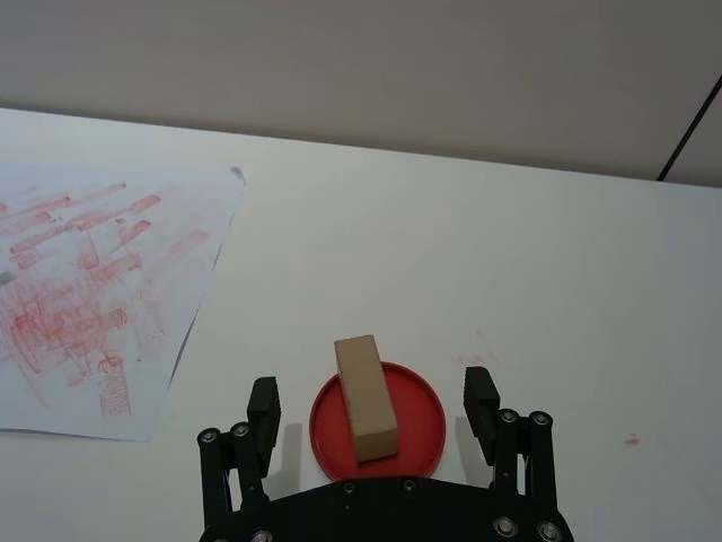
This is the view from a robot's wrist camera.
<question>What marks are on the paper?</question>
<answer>Red smudges and streaks</answer>
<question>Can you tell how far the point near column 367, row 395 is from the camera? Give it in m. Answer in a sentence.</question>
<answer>From the lens, the point near column 367, row 395 is about 0.197 m away.</answer>
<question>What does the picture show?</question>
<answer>A black gripper is over a white surface, with a wooden block on a round red dish between its fingers and a red-marked sheet of paper to the left.</answer>
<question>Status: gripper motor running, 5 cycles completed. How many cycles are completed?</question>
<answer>5 cycles</answer>
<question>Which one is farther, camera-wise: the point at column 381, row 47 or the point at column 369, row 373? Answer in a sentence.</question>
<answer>Comparing the point at column 369, row 373 and the point at column 381, row 47, the more distant object is the point at column 381, row 47.</answer>
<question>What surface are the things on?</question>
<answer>A white tabletop</answer>
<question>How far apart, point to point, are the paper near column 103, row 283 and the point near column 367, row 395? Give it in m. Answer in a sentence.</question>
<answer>The 3D distance between the paper near column 103, row 283 and the point near column 367, row 395 comes to 0.186 m.</answer>
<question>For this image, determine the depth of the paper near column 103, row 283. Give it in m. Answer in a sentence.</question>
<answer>The distance from the camera to the paper near column 103, row 283 is 0.274 m.</answer>
